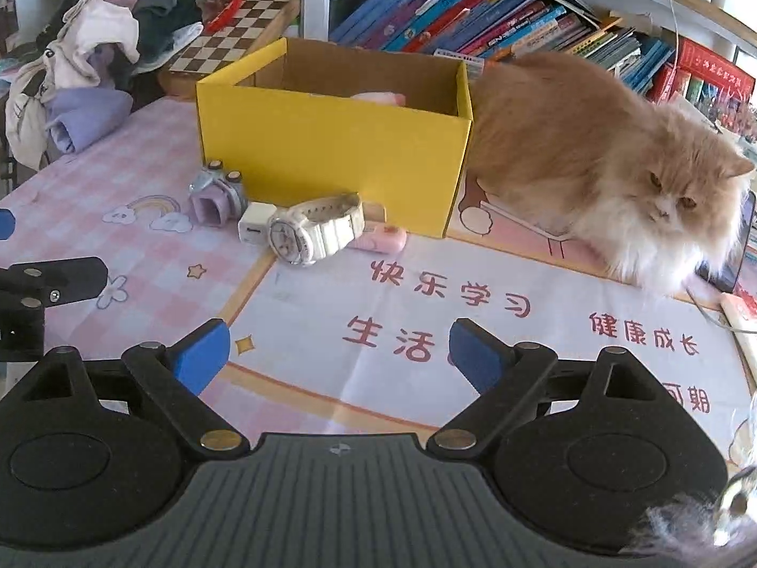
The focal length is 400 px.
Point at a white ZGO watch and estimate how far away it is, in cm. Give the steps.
Location: (310, 231)
Edges: (269, 245), (363, 215)
Size in the image = sqrt((363 - 269)^2 + (245 - 215)^2) = 99 px
Physical size ≈ 7.8 cm
Depth = focal length * physical size / size in the image = 400 * 7.8 / 99 = 31.5 cm
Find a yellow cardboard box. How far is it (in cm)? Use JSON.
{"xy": [281, 118], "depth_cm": 32.1}
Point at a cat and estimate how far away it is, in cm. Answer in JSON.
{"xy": [613, 168], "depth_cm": 32.8}
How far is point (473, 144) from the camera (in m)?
0.42
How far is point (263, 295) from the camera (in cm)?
29.4
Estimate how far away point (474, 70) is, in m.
0.61
